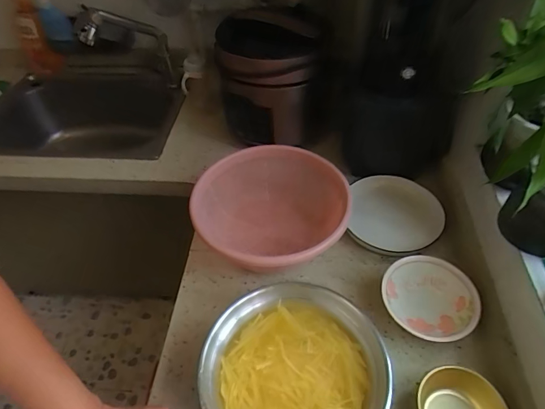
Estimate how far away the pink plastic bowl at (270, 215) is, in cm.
75.6
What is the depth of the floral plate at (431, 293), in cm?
65.6
